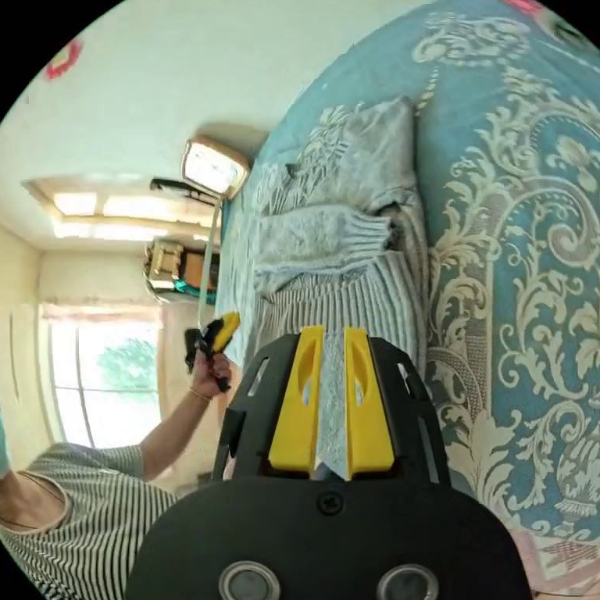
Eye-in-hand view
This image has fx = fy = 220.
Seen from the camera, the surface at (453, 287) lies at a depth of 18 centimetres.
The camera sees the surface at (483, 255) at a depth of 15 centimetres.
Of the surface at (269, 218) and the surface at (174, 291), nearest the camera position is the surface at (269, 218).
